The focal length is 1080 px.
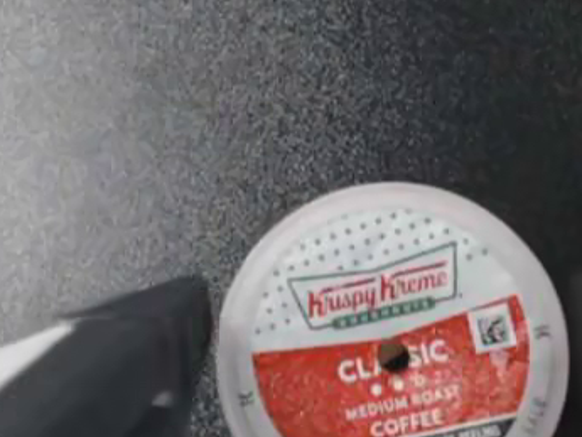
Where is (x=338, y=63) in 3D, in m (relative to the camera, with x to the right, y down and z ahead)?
(0.009, -0.028, 0.197)

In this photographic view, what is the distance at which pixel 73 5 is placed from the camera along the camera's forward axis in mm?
204

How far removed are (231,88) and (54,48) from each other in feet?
0.111

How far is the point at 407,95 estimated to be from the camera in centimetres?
19.4

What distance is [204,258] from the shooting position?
19.6 cm

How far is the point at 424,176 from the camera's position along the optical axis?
0.630 ft

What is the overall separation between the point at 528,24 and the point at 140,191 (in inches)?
2.99

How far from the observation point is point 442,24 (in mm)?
195

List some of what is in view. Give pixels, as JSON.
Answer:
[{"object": "coffee capsule", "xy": [393, 360]}]

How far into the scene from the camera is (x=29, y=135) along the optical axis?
7.97 inches

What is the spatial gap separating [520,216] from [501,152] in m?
0.012

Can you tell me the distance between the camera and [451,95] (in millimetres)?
193

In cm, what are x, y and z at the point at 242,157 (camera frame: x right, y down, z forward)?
(-0.9, -1.1, 19.7)

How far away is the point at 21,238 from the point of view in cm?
20.1

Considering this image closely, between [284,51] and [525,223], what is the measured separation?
2.10 inches
